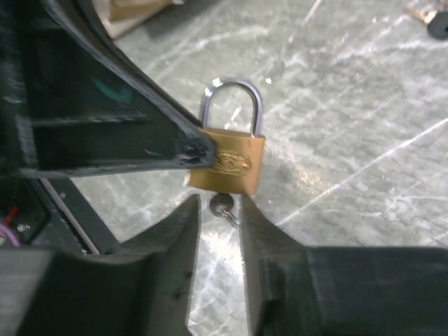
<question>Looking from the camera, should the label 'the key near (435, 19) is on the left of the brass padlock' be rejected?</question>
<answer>yes</answer>
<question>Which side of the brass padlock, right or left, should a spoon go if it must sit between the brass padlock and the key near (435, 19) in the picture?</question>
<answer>right</answer>
